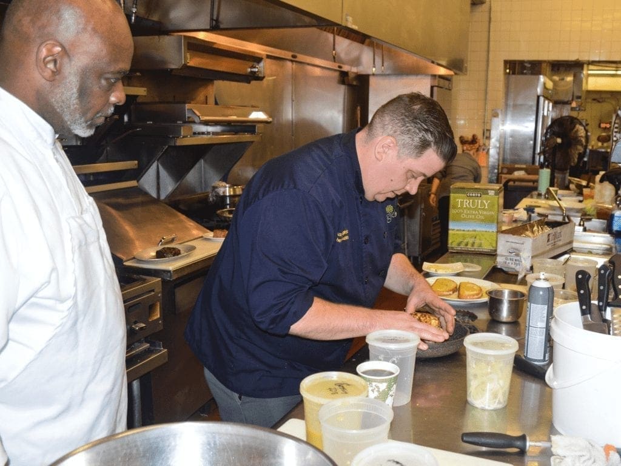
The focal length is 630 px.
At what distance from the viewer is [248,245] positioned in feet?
5.85

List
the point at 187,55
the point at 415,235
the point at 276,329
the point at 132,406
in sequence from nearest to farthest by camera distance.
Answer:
1. the point at 276,329
2. the point at 132,406
3. the point at 187,55
4. the point at 415,235

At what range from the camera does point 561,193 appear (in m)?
5.66

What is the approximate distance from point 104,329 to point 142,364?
1.37 meters

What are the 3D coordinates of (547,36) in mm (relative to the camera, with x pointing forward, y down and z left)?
(8000, -2496, -3013)

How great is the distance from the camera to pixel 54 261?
1.36m

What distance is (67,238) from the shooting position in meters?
1.42

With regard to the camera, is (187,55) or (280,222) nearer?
(280,222)

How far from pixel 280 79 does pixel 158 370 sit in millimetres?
3321

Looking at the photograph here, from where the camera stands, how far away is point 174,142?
12.1ft

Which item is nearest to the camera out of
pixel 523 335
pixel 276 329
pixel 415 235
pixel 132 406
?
pixel 276 329

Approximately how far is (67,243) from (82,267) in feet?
0.24

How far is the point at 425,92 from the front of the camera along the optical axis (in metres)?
6.98

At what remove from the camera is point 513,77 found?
27.0 feet

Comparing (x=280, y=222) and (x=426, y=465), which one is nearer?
(x=426, y=465)

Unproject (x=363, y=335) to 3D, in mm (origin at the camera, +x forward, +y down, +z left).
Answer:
(1751, 285, -148)

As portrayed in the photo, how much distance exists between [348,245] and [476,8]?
720cm

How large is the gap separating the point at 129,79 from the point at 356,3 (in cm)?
166

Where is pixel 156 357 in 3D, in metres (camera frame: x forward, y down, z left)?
(2.94, 0.58, 0.72)

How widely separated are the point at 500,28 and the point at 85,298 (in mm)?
7831

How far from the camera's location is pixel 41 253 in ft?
4.27

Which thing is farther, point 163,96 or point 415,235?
point 415,235

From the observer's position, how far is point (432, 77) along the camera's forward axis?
699 cm
